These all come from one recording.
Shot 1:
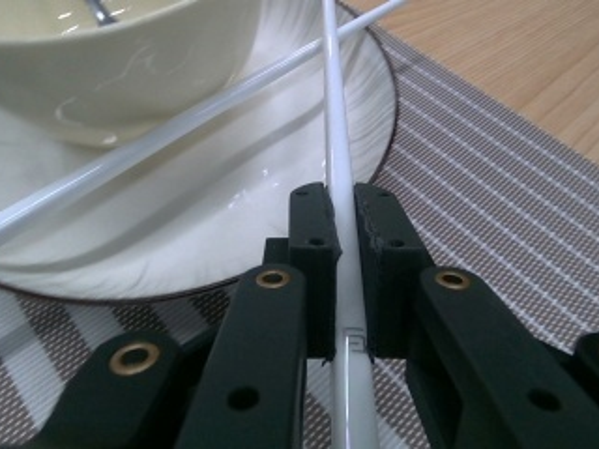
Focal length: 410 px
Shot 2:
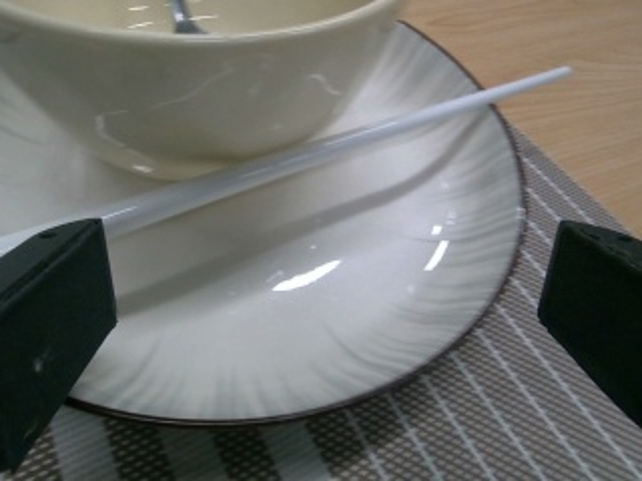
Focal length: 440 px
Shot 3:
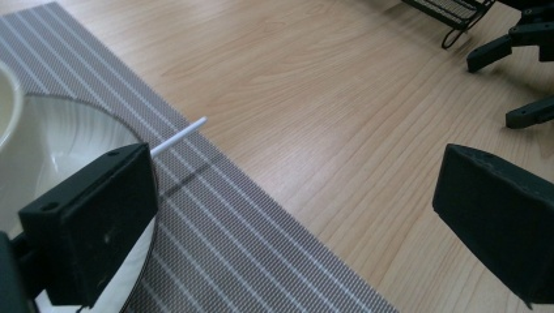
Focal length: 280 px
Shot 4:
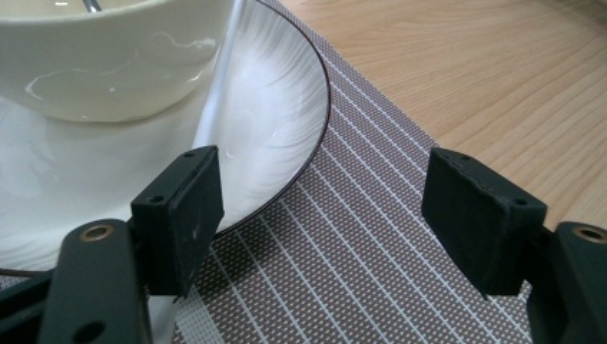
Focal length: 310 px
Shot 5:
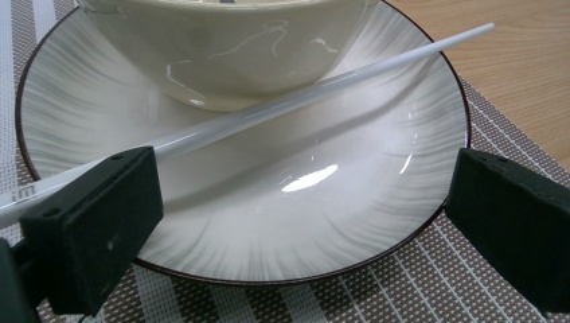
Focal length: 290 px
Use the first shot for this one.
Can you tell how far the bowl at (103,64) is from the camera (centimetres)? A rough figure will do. Approx. 11 centimetres.
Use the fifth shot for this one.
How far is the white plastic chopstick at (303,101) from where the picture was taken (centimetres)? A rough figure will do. Approx. 11 centimetres.
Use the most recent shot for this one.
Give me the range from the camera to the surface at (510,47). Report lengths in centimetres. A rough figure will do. Approx. 21 centimetres.
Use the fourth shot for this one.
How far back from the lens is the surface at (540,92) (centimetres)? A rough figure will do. Approx. 23 centimetres.
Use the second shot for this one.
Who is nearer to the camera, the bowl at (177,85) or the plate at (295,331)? The bowl.
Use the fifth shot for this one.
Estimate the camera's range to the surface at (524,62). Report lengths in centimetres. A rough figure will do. Approx. 20 centimetres.
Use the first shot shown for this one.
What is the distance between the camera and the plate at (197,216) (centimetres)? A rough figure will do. Approx. 16 centimetres.
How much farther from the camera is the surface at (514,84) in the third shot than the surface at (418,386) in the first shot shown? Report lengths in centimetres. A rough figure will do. 23 centimetres.
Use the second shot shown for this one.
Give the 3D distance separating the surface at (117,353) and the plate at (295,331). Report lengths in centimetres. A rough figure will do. Approx. 5 centimetres.
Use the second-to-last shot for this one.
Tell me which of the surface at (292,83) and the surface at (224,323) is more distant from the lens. The surface at (292,83).
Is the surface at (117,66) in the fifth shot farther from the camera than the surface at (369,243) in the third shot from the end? No.
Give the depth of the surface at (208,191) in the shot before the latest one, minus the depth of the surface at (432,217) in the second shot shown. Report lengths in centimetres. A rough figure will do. -6 centimetres.
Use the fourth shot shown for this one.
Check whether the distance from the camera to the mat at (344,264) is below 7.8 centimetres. No.
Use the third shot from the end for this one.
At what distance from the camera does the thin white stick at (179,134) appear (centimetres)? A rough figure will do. Approx. 20 centimetres.
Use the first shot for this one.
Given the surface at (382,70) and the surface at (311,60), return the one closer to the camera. The surface at (382,70).
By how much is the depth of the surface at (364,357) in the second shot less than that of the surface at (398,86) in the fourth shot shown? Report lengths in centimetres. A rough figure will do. 10 centimetres.
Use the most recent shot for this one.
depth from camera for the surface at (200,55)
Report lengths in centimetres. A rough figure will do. Approx. 9 centimetres.
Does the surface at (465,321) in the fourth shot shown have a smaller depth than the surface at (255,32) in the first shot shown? Yes.
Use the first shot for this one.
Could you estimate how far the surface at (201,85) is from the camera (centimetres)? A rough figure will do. Approx. 14 centimetres.
